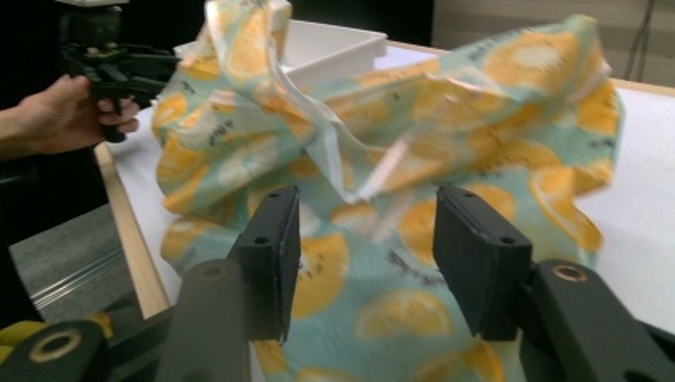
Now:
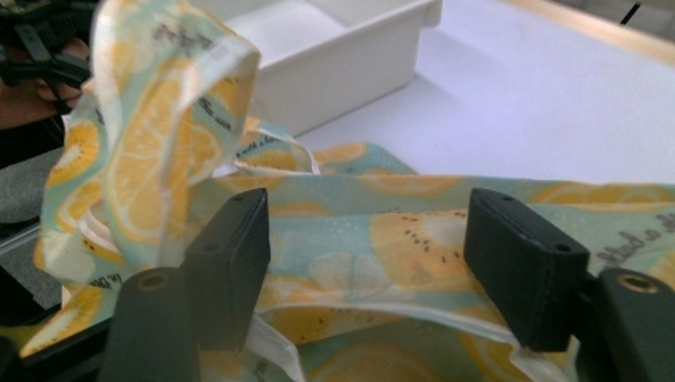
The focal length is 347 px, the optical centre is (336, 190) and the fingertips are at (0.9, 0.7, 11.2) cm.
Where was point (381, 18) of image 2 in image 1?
[349, 47]
